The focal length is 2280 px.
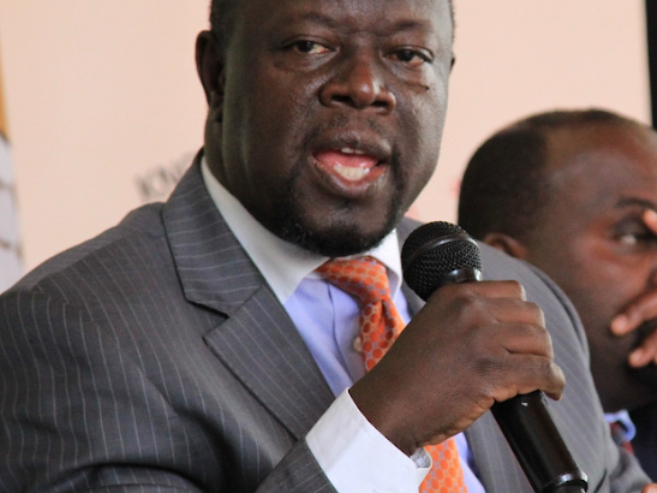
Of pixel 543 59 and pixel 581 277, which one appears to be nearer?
pixel 581 277

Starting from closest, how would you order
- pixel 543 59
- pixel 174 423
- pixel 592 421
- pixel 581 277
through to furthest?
pixel 174 423 → pixel 592 421 → pixel 581 277 → pixel 543 59

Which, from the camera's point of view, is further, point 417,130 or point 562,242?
point 562,242

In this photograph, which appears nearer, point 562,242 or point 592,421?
point 592,421

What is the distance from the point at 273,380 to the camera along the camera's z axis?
338cm

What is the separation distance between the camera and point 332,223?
3.51 meters

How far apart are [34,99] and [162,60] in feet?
1.46

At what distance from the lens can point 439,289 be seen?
9.89 ft

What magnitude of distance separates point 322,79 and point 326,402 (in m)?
0.50

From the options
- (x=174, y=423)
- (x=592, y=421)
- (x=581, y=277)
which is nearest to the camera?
(x=174, y=423)

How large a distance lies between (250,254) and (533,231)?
1739mm

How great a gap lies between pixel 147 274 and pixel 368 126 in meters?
0.41

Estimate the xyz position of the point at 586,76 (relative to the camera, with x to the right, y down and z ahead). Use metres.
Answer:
(0.79, -0.52, 6.99)

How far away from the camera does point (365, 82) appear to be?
11.2 feet

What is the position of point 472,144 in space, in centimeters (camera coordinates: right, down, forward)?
(41, -29, 646)

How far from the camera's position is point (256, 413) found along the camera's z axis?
3.30 m

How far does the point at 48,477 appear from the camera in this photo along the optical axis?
2.99 m

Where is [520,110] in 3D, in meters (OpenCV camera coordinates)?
(0.57, -0.40, 6.72)

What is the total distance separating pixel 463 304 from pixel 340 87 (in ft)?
2.10

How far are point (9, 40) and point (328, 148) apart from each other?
64.3 inches

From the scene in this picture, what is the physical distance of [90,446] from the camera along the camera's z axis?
2.99 m

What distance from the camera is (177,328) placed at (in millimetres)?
3345

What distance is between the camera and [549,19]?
6.91 metres
